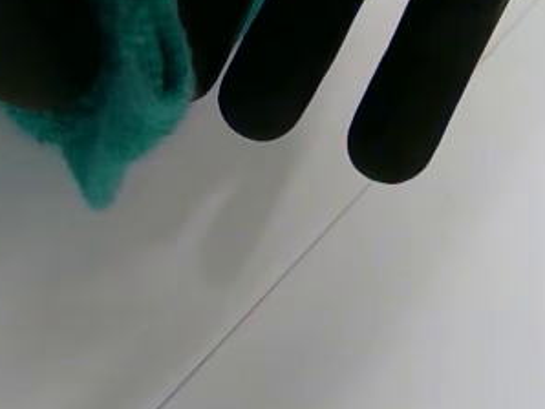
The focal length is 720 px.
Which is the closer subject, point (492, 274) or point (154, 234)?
point (154, 234)

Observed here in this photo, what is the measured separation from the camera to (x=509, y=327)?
252mm

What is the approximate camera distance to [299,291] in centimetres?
20.7

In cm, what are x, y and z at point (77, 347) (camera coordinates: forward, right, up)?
(17.1, -4.7, -3.5)

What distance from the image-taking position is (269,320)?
20.1 cm

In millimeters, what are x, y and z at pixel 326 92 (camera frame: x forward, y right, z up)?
(225, 16, 35)

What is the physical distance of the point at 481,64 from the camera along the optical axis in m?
0.265

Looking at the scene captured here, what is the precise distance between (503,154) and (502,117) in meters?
0.013

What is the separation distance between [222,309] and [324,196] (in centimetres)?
4.8

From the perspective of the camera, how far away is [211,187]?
0.647ft

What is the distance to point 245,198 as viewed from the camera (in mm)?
203

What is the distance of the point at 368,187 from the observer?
0.228 meters

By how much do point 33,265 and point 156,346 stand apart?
0.123 ft

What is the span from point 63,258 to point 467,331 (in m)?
0.134

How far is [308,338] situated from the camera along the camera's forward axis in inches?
8.15

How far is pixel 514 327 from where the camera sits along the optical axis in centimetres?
25.3

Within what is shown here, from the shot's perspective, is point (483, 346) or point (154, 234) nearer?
point (154, 234)

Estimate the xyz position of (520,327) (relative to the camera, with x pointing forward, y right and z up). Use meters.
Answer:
(0.254, 0.081, -0.040)

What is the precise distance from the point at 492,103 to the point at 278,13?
14.0 centimetres
